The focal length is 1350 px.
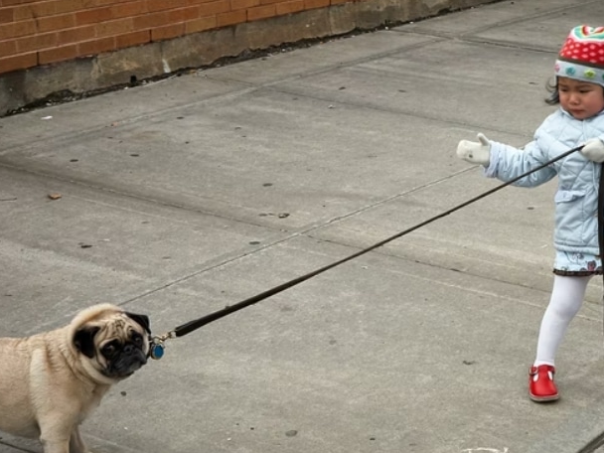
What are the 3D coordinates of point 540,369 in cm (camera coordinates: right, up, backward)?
(85, -50, -478)

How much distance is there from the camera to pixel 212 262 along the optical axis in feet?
19.7

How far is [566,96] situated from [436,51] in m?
5.94

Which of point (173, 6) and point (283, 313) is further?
point (173, 6)

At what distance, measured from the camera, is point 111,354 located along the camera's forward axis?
3725mm

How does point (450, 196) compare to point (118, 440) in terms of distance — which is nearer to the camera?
point (118, 440)

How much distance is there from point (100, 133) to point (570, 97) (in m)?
4.03

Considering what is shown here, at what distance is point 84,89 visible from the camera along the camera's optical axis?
8.91 metres

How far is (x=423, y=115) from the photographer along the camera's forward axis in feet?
28.1

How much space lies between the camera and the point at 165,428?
450 centimetres

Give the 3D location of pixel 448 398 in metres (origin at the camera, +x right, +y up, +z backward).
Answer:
(0.52, -0.61, -4.75)

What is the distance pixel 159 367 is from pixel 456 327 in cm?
121

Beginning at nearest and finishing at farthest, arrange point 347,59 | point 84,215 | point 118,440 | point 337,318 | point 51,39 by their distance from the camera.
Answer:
point 118,440
point 337,318
point 84,215
point 51,39
point 347,59

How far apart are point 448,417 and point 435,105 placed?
4469mm

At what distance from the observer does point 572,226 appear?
15.3ft

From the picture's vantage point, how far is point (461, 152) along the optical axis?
4698 millimetres

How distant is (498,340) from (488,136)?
9.93 feet

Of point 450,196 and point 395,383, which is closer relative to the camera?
point 395,383

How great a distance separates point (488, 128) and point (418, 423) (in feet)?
13.1

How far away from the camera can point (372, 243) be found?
6250 mm

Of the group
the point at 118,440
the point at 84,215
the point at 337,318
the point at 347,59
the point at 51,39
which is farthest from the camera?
the point at 347,59

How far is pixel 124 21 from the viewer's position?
29.9 feet

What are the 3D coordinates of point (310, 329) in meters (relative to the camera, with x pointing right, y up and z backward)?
(0.03, -0.41, -5.32)
